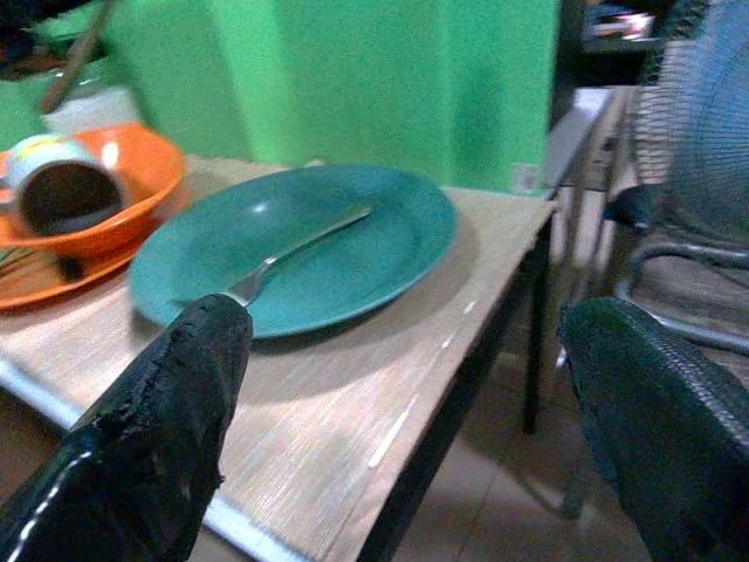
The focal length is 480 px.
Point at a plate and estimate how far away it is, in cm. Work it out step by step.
Pixel: (350, 252)
Opposite edges: (130, 283), (456, 220)
Apparent size = √((456 - 130)² + (283 - 220)²) = 332 px
Actual size ≈ 22.2 cm
Depth = focal length · actual size / apparent size = 480 · 22.2 / 332 = 32.1 cm
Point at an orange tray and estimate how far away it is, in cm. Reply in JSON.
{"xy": [150, 165], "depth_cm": 45.5}
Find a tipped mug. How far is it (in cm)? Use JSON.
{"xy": [55, 186], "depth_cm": 39.4}
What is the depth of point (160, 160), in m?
0.450
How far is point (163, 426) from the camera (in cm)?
6.5
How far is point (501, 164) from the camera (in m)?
0.399
